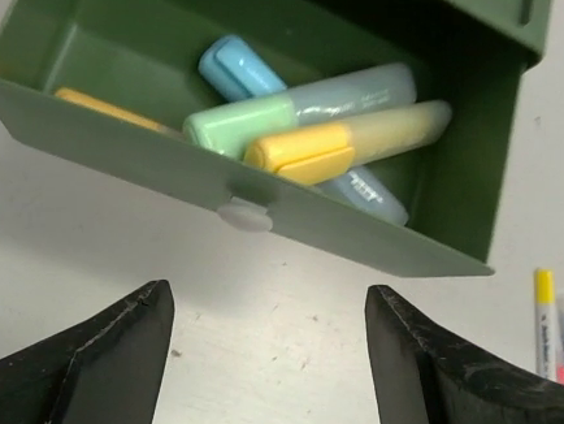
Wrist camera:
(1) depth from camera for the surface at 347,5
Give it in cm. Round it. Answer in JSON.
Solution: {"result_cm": 26}
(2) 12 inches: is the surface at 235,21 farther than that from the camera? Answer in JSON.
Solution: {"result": false}
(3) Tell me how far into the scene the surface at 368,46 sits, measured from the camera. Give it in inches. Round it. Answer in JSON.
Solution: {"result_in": 10}
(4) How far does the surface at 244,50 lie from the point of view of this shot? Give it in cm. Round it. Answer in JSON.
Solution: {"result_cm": 22}
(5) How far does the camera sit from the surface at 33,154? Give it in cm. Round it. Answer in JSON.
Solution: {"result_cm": 34}
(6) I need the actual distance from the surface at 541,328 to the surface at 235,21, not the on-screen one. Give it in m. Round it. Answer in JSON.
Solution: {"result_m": 0.38}
